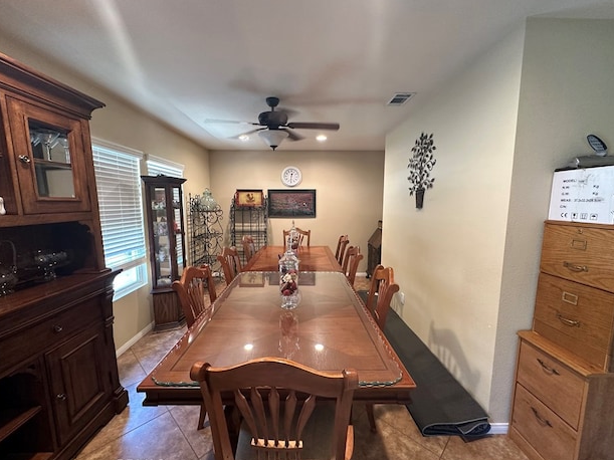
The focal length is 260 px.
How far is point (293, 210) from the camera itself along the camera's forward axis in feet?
16.9

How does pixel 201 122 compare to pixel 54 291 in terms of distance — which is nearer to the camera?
pixel 54 291

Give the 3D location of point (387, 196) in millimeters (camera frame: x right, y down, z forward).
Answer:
(1156, -484, 3856)

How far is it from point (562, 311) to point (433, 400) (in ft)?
3.27

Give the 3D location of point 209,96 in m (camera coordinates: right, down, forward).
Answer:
(-0.89, -1.21, 2.40)

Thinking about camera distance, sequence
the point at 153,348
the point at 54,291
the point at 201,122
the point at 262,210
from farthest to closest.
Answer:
the point at 262,210 > the point at 201,122 > the point at 153,348 > the point at 54,291

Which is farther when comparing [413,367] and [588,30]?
[413,367]

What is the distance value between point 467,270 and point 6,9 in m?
3.08

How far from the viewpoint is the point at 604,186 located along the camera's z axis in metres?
1.27

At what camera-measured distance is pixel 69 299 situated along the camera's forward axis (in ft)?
4.88

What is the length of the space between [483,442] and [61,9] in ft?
11.1

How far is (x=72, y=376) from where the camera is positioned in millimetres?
1527

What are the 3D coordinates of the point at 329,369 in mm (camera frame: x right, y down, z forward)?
(85, 546, 1033)

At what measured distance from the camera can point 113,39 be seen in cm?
156

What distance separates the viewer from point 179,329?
304 centimetres

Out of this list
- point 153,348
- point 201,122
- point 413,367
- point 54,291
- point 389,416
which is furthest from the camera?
point 201,122

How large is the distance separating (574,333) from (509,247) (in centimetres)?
51

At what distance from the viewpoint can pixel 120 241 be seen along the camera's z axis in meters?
2.58

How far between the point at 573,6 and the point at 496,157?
2.46 ft

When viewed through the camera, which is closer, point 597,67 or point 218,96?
point 597,67

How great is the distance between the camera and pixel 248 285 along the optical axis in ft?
6.82

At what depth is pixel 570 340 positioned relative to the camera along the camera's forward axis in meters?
1.39

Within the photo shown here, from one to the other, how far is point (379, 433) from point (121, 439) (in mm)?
1648
